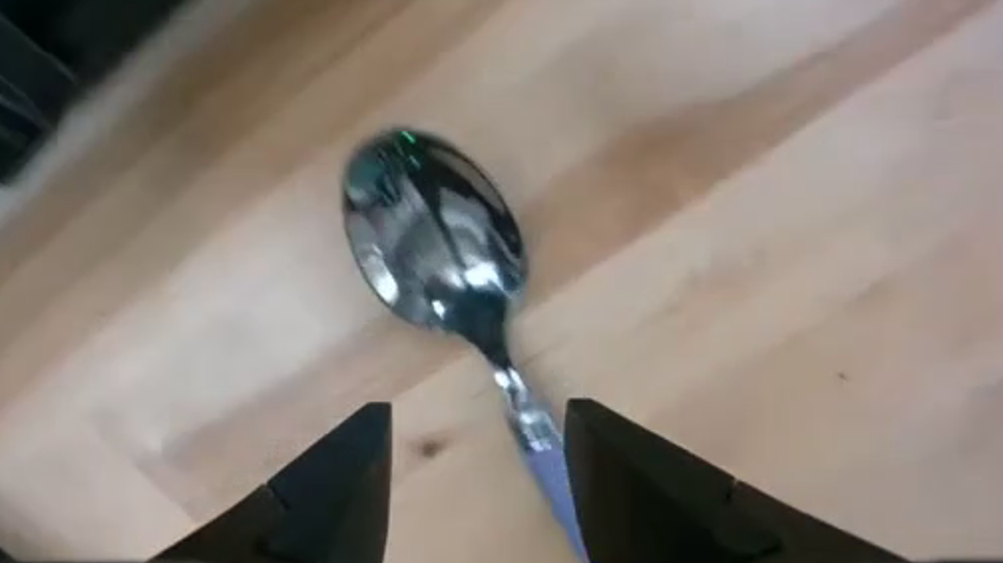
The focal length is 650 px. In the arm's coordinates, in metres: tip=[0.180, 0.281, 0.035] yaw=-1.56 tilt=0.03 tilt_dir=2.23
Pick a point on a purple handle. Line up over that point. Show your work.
Purple handle: pixel (546, 462)
Where the gripper would land: (478, 349)
Offset right in the picture ≈ 0.018 m
Offset up in the picture ≈ -0.030 m
Picture right, in the arm's axes = (cos(yaw), sin(yaw)) = (cos(-1.56), sin(-1.56)) = (0.011, -1.000)
Picture up, in the arm's axes = (-sin(yaw), cos(yaw)) = (1.000, 0.011)
Move = offset right × picture right + offset up × picture up = 0.018 × (0.011, -1.000) + (-0.030) × (1.000, 0.011) = (-0.030, -0.018) m
New position = tip + move = (0.180, 0.281) + (-0.030, -0.018) = (0.150, 0.263) m
Distance to move = √((-0.030)² + (-0.018)²) = 0.035 m
Lined up to begin with (within 0.02 m)? 0.035 ≥ 0.02, so no
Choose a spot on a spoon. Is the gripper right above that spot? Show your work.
Spoon: pixel (430, 225)
Where the gripper would land: (478, 349)
Offset right in the picture ≈ -0.010 m
Offset up in the picture ≈ 0.029 m
Picture right, in the arm's axes = (cos(yaw), sin(yaw)) = (cos(-1.56), sin(-1.56)) = (0.011, -1.000)
Picture up, in the arm's axes = (-sin(yaw), cos(yaw)) = (1.000, 0.011)
Move = offset right × picture right + offset up × picture up = -0.010 × (0.011, -1.000) + 0.029 × (1.000, 0.011) = (0.029, 0.010) m
New position = tip + move = (0.180, 0.281) + (0.029, 0.010) = (0.209, 0.291) m
Distance to move = √(0.029² + 0.010²) = 0.031 m
Lined up (within 0.02 m)? 0.031 ≥ 0.02, so no
